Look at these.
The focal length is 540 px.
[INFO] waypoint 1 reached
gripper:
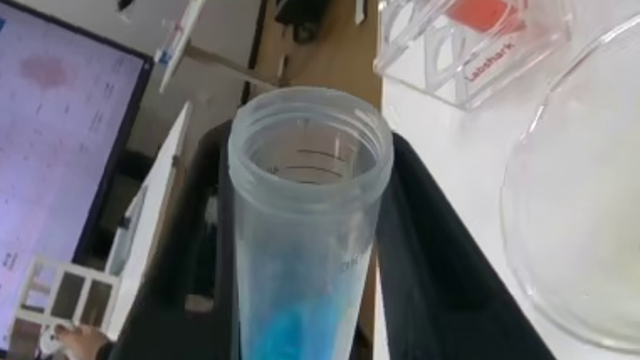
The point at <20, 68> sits 2.8 m from the camera.
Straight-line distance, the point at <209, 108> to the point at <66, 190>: 1.3 m.
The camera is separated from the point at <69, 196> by 2.7 m.
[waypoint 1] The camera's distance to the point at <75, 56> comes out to 3.0 m.
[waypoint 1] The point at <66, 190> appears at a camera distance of 2.7 m.
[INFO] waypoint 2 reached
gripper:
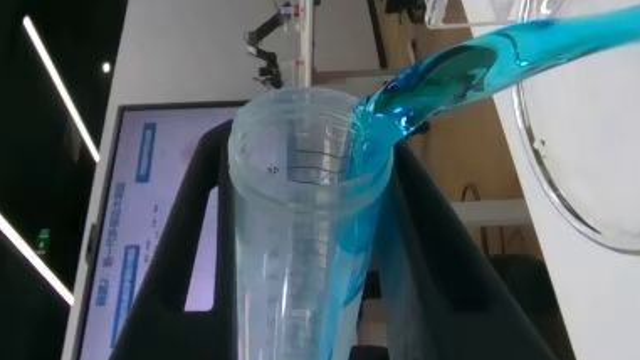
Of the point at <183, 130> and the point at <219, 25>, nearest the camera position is the point at <183, 130>.
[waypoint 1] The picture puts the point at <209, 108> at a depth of 3.8 m.
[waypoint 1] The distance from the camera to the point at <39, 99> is 2.8 m.
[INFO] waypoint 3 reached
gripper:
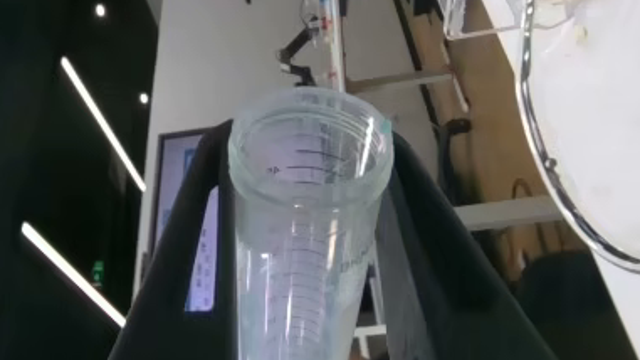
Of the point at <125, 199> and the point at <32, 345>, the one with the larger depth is the point at <125, 199>.
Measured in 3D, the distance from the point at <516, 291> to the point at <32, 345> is 4.1 m.
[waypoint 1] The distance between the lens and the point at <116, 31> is 3.7 m.
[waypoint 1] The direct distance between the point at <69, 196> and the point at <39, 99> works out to 0.6 m.
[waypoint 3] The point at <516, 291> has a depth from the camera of 1.0 m.
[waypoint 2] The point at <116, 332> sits 2.7 m from the camera.
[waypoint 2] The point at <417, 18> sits 3.1 m from the camera.
